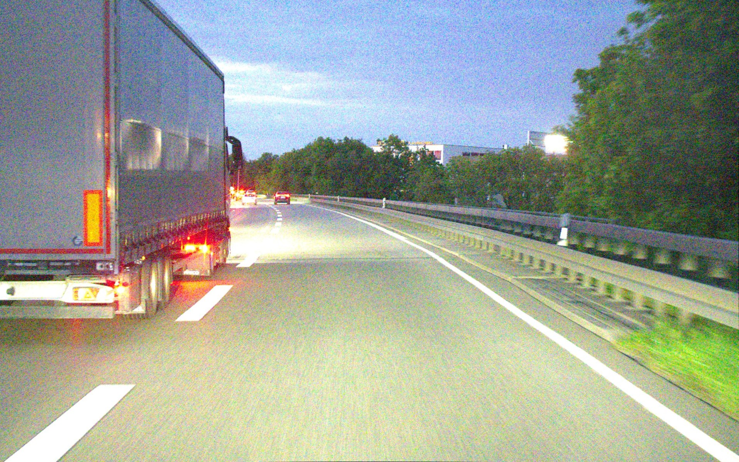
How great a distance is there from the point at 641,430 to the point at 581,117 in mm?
34083

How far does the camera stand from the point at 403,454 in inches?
315

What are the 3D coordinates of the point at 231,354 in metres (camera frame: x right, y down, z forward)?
(-1.33, 1.24, 12.94)

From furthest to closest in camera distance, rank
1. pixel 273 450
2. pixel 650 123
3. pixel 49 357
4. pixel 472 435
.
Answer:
pixel 650 123, pixel 49 357, pixel 472 435, pixel 273 450

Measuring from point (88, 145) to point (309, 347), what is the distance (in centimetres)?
310

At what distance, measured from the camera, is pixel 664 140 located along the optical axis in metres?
31.9

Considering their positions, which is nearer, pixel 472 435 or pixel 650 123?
pixel 472 435

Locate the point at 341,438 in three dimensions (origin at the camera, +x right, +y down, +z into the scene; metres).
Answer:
(-0.16, 1.38, 8.63)

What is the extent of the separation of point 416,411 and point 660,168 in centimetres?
2768

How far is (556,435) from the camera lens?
342 inches

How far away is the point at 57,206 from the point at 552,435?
218 inches

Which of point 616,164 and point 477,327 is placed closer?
point 477,327

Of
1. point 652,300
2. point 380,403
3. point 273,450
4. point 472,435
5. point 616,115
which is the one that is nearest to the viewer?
point 273,450

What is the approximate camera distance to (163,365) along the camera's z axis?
12.1m

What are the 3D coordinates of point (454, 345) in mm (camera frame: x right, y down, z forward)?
(915, 1240, 13780)

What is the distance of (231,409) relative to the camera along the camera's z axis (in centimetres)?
963

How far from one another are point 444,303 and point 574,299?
1.84m

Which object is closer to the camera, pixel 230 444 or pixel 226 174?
pixel 230 444

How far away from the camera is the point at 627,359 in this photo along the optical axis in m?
12.7

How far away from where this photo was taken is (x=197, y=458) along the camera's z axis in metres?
7.78

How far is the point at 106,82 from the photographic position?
12.3 m

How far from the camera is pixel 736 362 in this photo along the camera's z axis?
10.8 meters

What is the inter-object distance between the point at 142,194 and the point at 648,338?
5700mm
